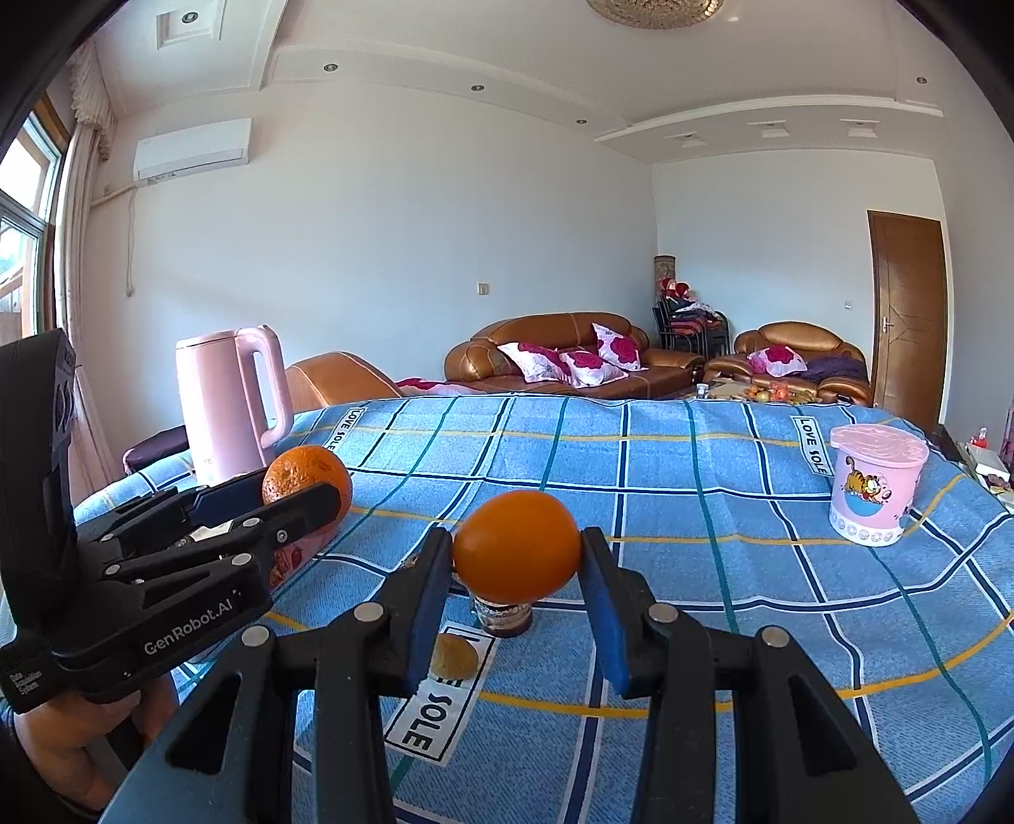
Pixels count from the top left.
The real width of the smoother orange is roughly 37 mm.
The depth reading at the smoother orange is 106 mm.
